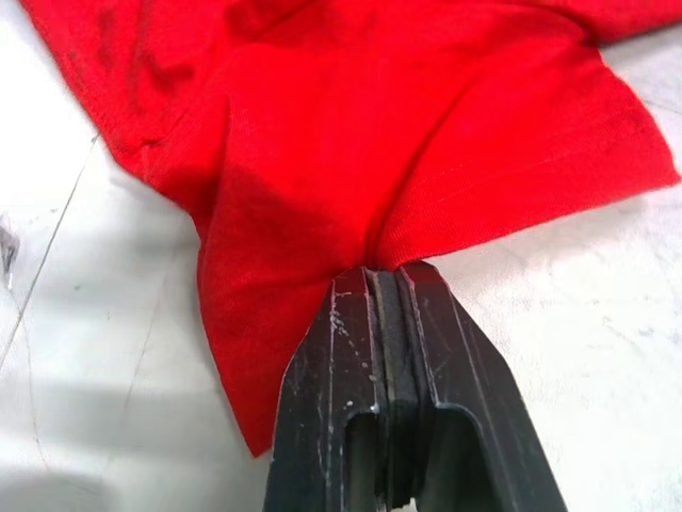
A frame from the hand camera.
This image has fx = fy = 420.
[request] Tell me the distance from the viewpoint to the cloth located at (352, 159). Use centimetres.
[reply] It's 10.4cm away.
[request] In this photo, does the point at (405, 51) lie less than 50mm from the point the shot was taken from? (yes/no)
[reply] no
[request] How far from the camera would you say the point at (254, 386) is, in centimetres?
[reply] Looks like 9.1cm.
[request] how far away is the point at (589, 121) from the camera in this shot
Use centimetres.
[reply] It's roughly 10.3cm from the lens.
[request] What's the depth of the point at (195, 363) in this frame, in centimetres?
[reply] About 10.4cm from the camera.
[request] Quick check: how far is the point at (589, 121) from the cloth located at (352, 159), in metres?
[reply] About 0.060m, straight-line.
